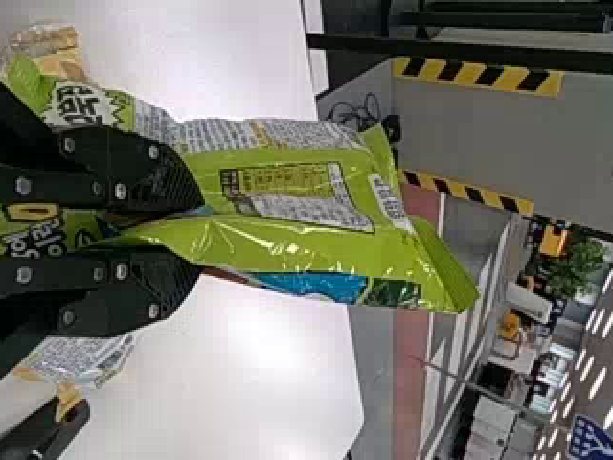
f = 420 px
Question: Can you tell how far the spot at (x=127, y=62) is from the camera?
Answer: roughly 0.32 metres

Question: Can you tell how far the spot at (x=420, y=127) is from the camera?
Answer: roughly 2.18 metres

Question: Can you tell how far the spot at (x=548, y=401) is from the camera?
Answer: roughly 11.78 metres

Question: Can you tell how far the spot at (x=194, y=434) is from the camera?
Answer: roughly 0.58 metres

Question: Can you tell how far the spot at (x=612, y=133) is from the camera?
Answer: roughly 1.65 metres

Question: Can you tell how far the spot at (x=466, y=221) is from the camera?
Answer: roughly 4.33 metres

